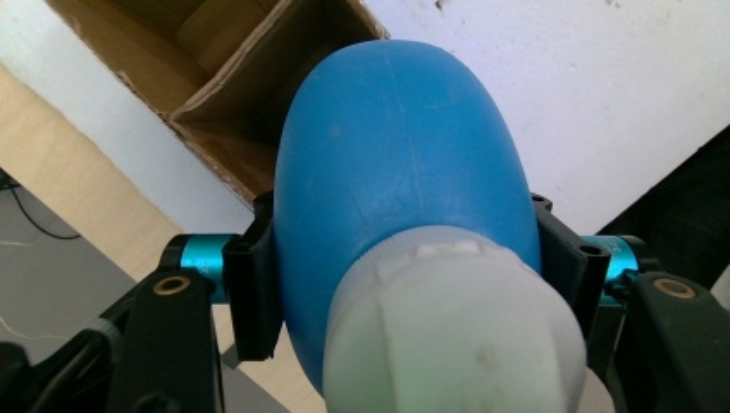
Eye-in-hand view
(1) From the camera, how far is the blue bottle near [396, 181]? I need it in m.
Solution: Roughly 0.077 m
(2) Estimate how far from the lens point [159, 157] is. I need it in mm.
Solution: Roughly 342 mm
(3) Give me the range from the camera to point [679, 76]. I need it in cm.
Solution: Roughly 33.0 cm
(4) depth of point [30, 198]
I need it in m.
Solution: Roughly 1.069 m
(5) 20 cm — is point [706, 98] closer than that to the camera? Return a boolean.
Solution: False
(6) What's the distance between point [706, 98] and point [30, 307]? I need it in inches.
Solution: Roughly 63.7 in
